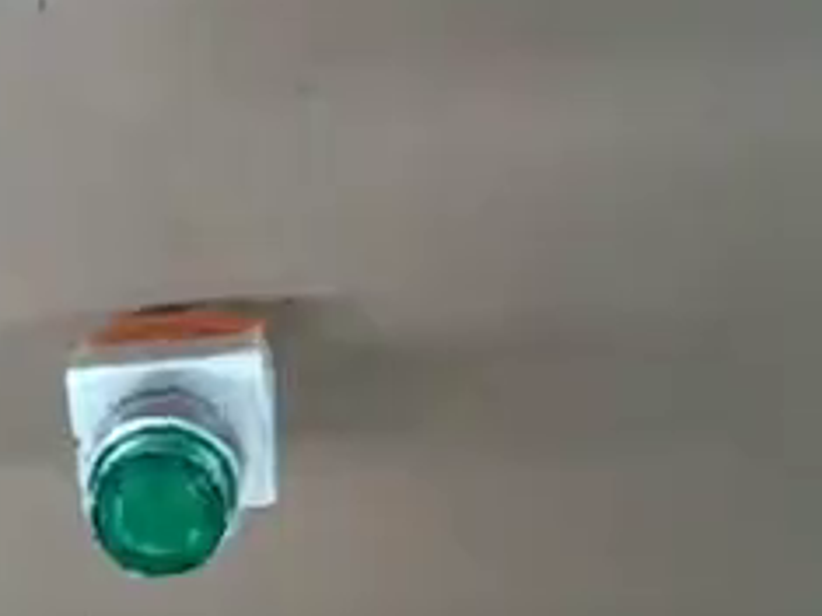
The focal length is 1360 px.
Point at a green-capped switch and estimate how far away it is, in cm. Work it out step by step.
Position in the image: (162, 470)
Edges: (85, 498), (239, 498)
Size in pixels = 239 - 85 = 154 px
Physical size: about 2.5 cm
Distance from the camera = focal length * physical size / size in pixels = 1360 * 2.5 / 154 = 22.1 cm
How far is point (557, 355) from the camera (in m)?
0.29
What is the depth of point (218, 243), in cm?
28.6
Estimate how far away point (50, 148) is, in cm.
28.2
